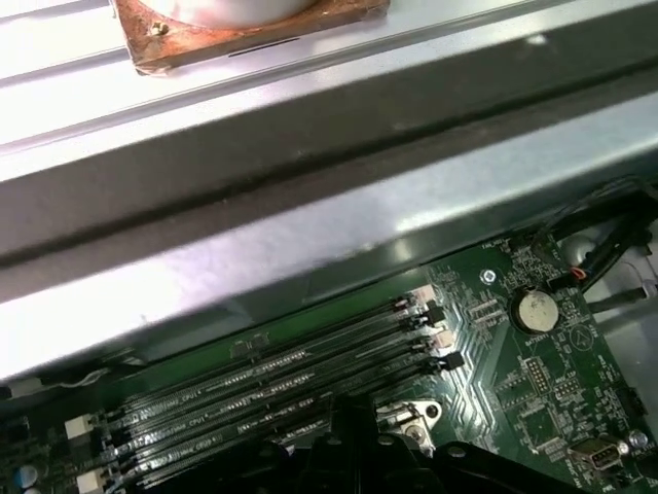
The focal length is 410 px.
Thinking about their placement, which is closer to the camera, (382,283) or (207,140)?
(207,140)

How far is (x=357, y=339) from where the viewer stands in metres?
0.19

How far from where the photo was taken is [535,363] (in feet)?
0.64

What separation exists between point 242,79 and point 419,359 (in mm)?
185

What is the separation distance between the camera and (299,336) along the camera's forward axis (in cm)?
18.6

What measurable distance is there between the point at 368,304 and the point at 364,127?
15.3 cm

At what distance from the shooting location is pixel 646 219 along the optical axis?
221 mm

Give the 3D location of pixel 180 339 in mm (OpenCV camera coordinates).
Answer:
(-62, 36, 170)

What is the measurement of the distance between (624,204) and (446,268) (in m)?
0.12

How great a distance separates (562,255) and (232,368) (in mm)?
173

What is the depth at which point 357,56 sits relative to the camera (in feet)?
0.82

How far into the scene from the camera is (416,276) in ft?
0.65

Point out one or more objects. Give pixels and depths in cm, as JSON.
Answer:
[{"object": "case wall", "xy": [309, 227], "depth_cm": 4.3}]

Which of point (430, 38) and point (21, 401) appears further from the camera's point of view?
point (430, 38)

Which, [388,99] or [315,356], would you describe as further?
[315,356]

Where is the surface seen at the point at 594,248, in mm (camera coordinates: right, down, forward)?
(149, -2, 225)

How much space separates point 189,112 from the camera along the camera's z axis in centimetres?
22.9

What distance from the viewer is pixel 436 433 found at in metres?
0.18
